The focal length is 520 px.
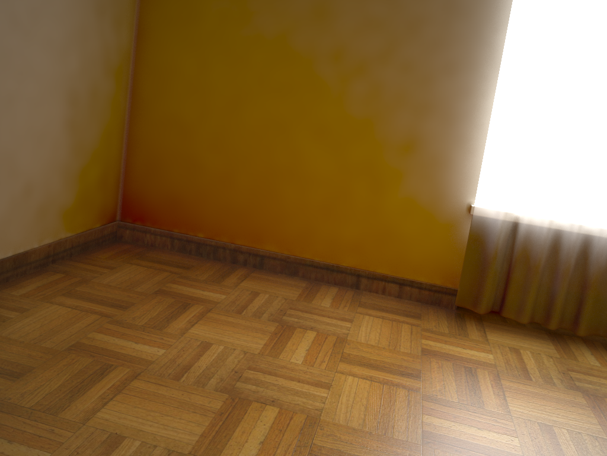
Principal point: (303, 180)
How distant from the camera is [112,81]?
2.41 m

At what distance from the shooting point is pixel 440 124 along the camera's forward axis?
89.1 inches

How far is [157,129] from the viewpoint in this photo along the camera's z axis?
2.55 m

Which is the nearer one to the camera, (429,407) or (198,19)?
(429,407)

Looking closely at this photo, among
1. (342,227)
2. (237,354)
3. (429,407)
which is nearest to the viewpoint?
(429,407)

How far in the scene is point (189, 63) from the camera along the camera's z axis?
8.14 ft

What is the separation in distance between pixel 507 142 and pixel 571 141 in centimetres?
24

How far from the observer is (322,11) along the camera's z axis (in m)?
2.32

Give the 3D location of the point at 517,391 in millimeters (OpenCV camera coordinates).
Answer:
(684, 672, 1672)

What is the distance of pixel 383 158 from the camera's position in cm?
233

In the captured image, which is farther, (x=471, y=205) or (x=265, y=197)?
(x=265, y=197)

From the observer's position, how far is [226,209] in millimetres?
2524

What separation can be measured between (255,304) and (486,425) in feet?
3.13

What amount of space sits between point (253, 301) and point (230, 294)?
108 millimetres

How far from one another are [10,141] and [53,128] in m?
0.22

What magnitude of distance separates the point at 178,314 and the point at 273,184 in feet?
2.62

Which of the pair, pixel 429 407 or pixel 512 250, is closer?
pixel 429 407

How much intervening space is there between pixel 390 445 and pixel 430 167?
126 cm

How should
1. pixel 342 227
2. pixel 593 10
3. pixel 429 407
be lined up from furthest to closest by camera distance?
pixel 342 227
pixel 593 10
pixel 429 407

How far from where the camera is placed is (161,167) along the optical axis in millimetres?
2572

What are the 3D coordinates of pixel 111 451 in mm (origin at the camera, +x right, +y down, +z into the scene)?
(-421, 593, 1149)

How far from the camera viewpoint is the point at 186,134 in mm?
2524

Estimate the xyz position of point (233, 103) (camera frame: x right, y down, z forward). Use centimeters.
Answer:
(-33, -36, 246)
